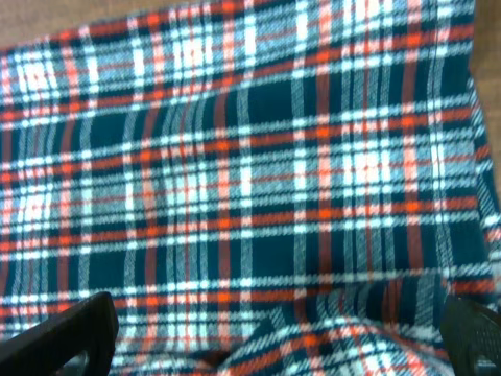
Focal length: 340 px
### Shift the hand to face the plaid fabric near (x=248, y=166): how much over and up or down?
1.9 cm left and 1.0 cm up

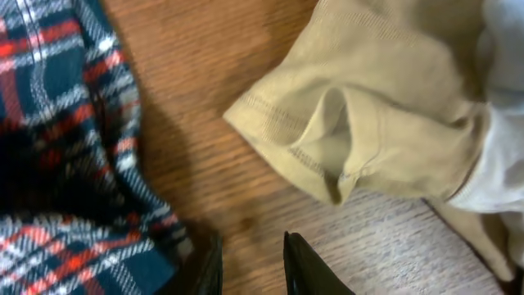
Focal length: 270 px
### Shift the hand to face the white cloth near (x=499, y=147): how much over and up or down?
8.6 cm right and 3.2 cm up

